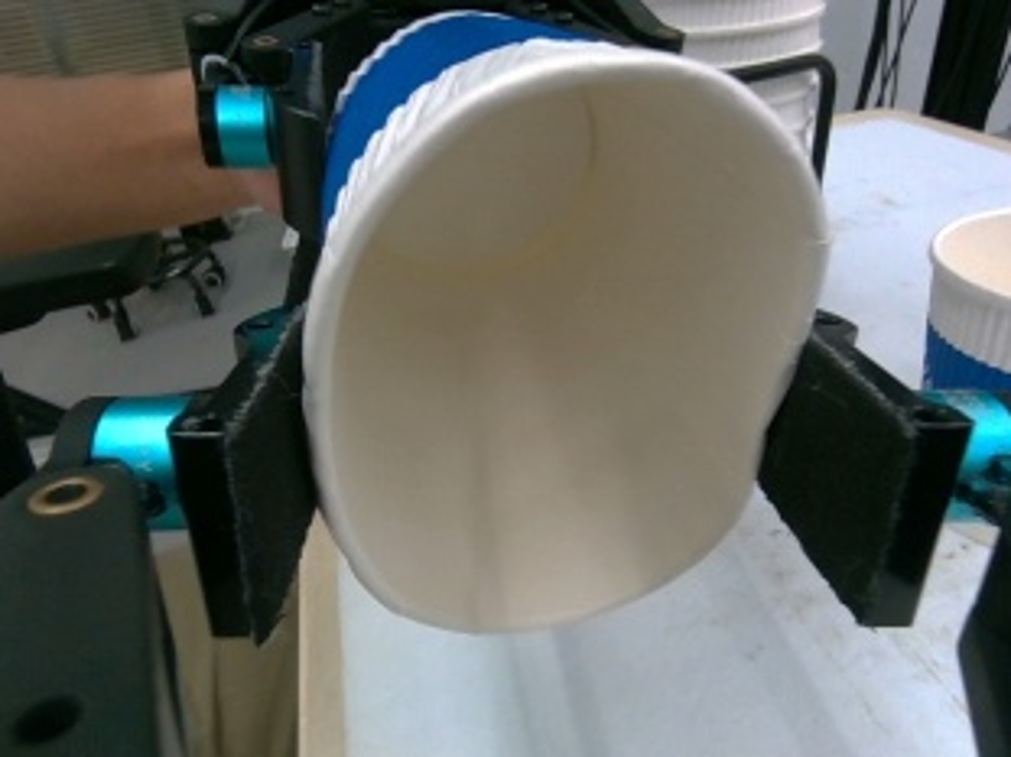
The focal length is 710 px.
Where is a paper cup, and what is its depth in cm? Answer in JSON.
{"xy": [573, 261], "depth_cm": 15.1}
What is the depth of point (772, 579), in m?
0.23
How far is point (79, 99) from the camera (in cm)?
29.9
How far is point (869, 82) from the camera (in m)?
1.25
